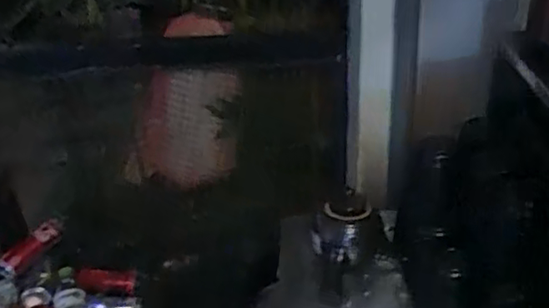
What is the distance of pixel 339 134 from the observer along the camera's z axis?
59.52 inches

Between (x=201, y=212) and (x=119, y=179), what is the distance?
24.9 centimetres

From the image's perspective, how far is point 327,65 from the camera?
139.5 centimetres

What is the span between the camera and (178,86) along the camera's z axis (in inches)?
58.21

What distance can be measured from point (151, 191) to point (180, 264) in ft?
0.694

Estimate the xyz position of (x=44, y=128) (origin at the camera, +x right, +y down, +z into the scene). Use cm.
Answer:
(-50.5, -5.6, 144.6)

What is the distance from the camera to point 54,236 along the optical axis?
150.9cm

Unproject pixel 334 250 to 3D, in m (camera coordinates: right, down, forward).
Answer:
(0.090, 0.143, 0.942)

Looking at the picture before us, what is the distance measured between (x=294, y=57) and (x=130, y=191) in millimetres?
590

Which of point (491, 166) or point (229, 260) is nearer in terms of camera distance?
point (491, 166)

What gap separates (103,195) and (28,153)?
346mm

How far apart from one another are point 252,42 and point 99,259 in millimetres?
712

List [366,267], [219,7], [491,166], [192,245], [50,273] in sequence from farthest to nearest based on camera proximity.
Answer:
[192,245]
[219,7]
[50,273]
[366,267]
[491,166]

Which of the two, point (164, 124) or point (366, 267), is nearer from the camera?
point (366, 267)

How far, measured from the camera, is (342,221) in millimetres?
963

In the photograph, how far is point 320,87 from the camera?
145.6 centimetres

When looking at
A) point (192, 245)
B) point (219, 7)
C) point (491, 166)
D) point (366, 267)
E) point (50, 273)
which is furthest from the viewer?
point (192, 245)

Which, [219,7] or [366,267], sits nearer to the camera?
[366,267]

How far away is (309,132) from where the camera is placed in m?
1.579

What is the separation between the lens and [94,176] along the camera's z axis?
5.702 ft

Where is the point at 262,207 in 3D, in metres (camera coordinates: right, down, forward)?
(-0.028, 0.130, 1.539)

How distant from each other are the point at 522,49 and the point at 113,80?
3.283ft

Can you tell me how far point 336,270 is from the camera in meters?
0.941
